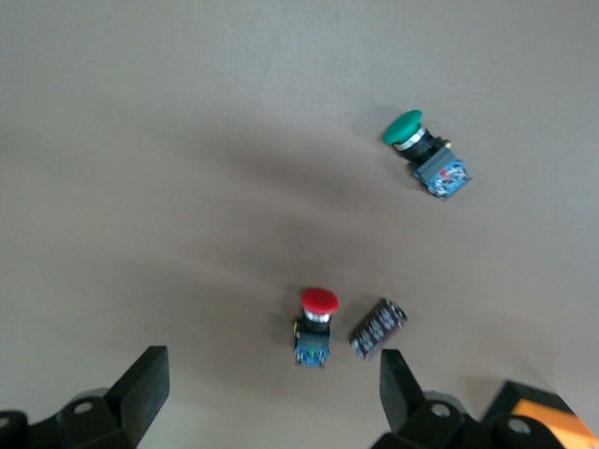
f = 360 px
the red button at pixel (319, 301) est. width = 38 millimetres
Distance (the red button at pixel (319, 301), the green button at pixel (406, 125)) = 184 millimetres
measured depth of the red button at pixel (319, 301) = 362 millimetres
